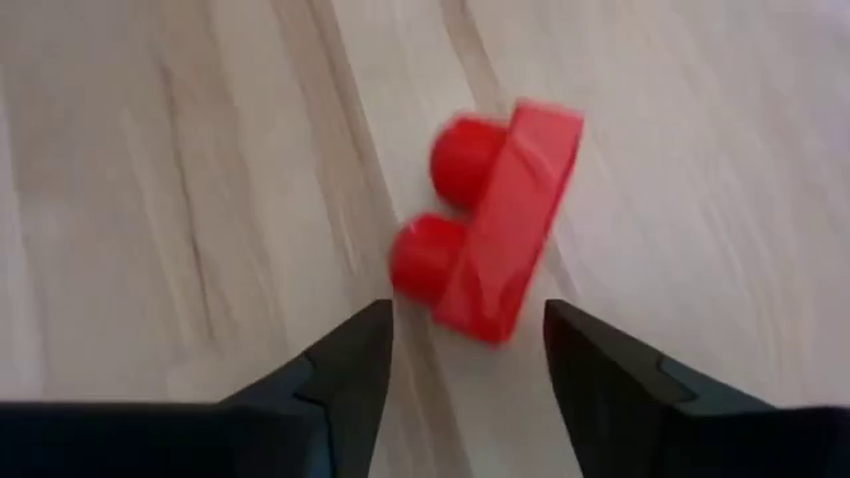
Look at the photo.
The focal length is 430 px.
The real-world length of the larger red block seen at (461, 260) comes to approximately 0.060 m.
